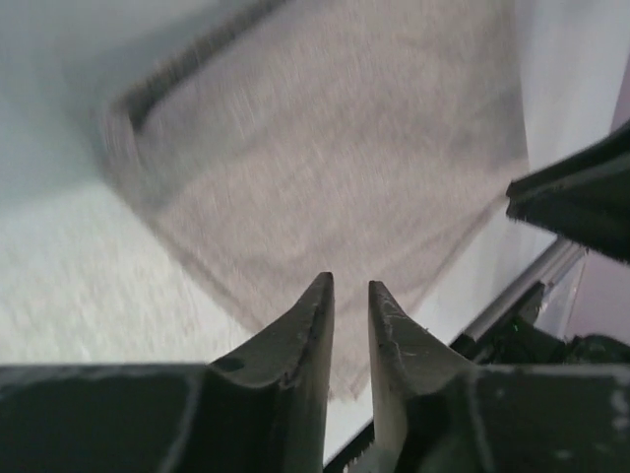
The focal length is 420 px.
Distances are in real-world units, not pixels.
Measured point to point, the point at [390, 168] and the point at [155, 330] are 157 millimeters apart.
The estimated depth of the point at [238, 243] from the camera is 202 millimeters.
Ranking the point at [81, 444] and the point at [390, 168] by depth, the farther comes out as the point at [390, 168].
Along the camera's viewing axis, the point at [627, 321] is 679 millimeters out.
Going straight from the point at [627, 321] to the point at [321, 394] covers 802 millimeters.
